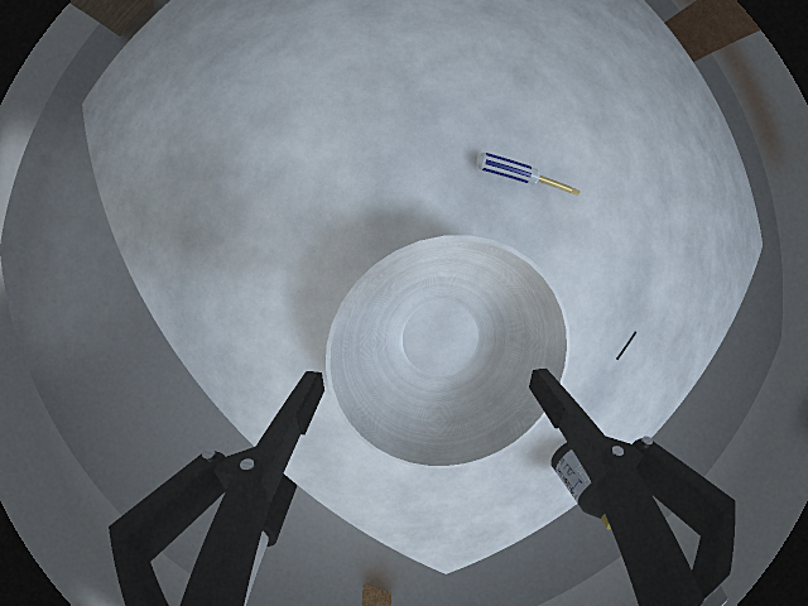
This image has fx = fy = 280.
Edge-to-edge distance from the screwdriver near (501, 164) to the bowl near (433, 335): 3 in
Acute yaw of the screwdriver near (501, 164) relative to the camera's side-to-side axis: 9 degrees
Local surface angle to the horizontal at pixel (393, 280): 57 degrees
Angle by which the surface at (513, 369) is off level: 53 degrees
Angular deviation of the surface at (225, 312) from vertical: 90 degrees
